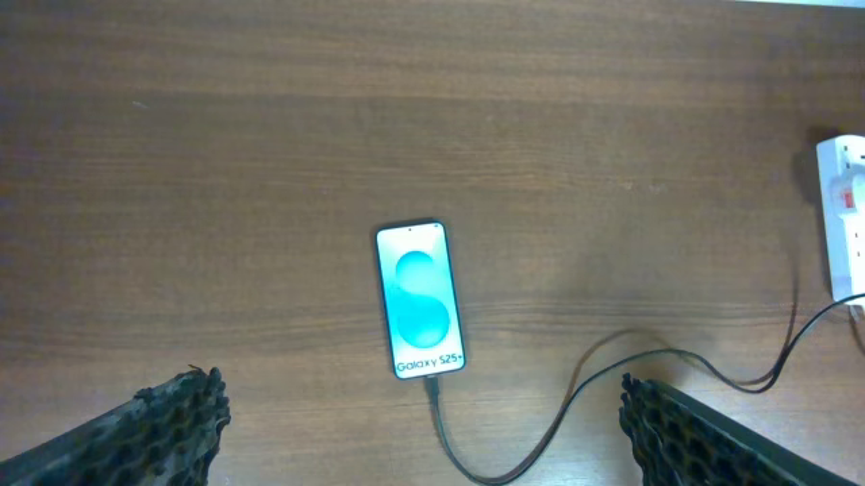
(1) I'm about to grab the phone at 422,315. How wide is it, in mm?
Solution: 74 mm.
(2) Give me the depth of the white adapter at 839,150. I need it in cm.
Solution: 53.7 cm.
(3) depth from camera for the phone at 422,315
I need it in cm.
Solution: 46.1 cm.
